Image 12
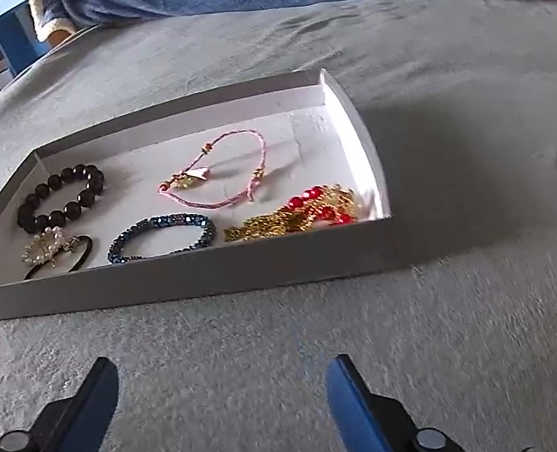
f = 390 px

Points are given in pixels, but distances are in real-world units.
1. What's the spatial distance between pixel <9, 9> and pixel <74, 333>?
About 161.4 centimeters, straight-line.
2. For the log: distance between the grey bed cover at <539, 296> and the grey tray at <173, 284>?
Looks like 19.5 centimeters.
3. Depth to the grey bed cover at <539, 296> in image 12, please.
About 16.8 centimeters.
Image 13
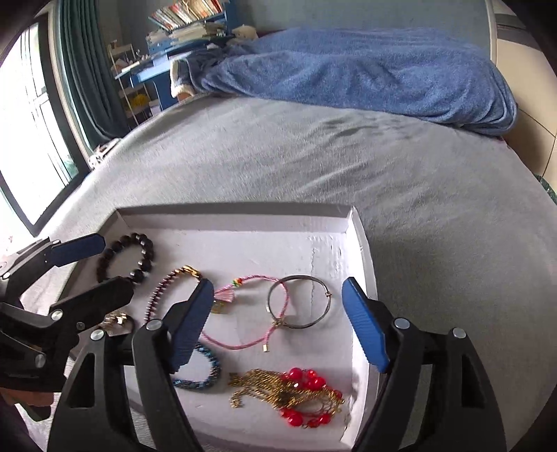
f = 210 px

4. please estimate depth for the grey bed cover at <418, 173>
27.8 centimeters from the camera.
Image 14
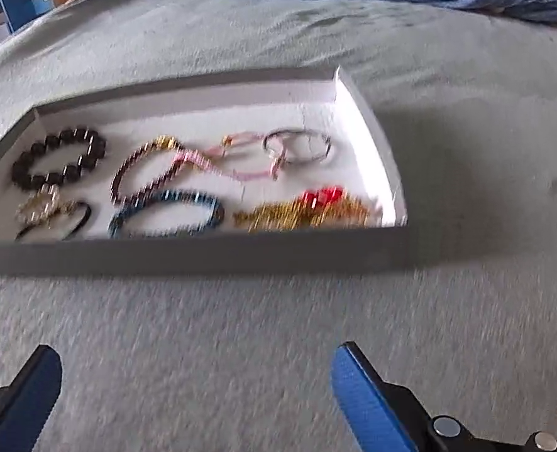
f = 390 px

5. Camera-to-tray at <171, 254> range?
Close to 18.8 centimeters.
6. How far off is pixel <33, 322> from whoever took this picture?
About 18.1 centimeters from the camera.
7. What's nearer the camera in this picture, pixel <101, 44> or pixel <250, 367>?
Pixel <250, 367>.
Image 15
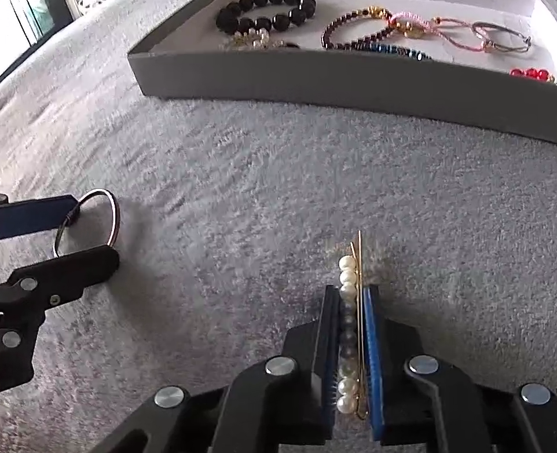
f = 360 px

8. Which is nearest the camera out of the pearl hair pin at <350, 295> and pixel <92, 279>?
The pearl hair pin at <350, 295>, I think.
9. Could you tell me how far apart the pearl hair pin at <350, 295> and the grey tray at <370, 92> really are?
Looks like 10.6 centimeters.
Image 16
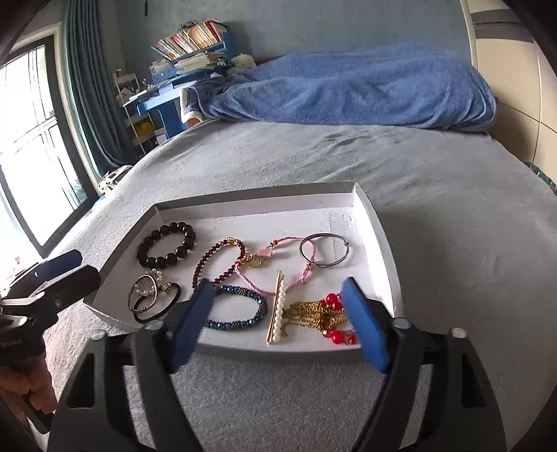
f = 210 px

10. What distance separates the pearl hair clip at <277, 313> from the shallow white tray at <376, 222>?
Around 11.9 centimeters.
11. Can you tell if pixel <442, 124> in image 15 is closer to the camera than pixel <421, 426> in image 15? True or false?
false
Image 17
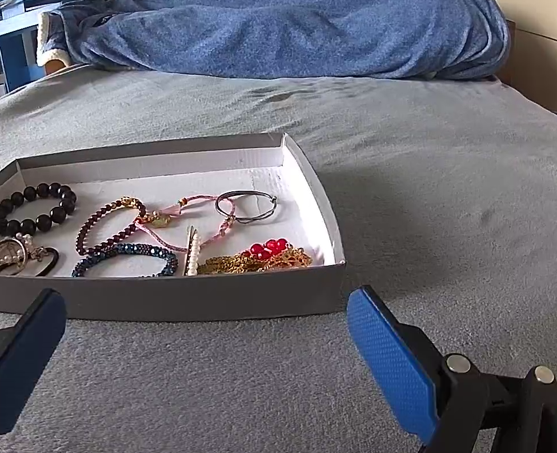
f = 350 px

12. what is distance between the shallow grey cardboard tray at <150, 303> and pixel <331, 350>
Just about 10.0 centimeters.
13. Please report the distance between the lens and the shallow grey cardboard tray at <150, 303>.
Estimated at 17.7 centimeters.
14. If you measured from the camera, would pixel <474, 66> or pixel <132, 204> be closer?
Going with pixel <132, 204>.
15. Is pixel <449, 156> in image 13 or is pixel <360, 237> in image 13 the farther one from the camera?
It's pixel <449, 156> in image 13.
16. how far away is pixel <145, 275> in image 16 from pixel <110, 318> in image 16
approx 7.5 centimeters
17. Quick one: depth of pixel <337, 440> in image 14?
The camera is 14.3 centimeters from pixel <337, 440> in image 14.
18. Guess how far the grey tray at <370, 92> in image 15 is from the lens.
Its depth is about 17.0 centimeters.
